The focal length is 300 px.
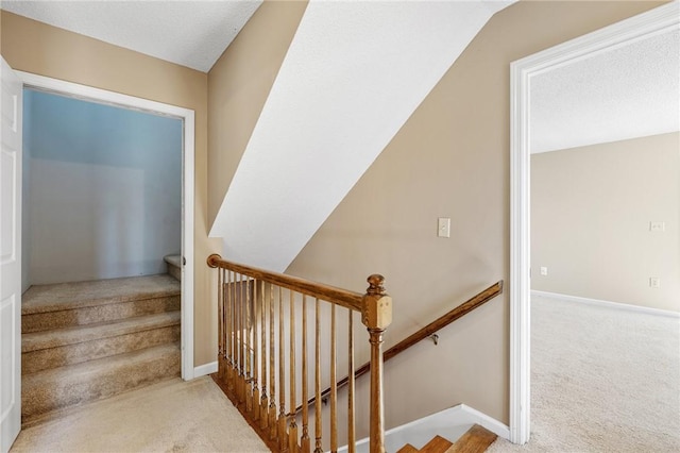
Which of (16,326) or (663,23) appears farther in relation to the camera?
(16,326)

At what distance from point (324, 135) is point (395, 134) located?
20.6 inches

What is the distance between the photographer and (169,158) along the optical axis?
3.60 metres

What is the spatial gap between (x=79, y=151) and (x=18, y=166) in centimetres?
180

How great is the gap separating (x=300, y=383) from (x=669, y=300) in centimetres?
462

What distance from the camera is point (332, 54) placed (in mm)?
1433

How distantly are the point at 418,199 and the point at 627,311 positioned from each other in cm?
408

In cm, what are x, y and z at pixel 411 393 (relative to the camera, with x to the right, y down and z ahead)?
(48, 111, 197)

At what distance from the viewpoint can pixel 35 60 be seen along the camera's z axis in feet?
5.62

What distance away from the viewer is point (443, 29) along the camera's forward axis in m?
1.56

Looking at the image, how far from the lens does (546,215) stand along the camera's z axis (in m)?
4.72

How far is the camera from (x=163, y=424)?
5.65 feet

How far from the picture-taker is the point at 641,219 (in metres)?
3.90

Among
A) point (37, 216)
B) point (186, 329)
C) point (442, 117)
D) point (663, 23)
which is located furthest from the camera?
point (37, 216)

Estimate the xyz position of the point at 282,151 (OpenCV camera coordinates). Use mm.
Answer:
(-357, -462, 1829)

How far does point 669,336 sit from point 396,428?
314cm

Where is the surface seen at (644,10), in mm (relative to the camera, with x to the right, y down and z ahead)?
(1185, -842, 1154)

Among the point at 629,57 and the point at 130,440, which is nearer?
the point at 130,440

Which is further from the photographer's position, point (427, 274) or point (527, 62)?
point (427, 274)

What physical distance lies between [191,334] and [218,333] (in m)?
0.19

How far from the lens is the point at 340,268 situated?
2508 mm

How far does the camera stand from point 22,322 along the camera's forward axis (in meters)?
2.06

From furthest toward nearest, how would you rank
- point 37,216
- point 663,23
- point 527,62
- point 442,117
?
point 37,216
point 442,117
point 527,62
point 663,23
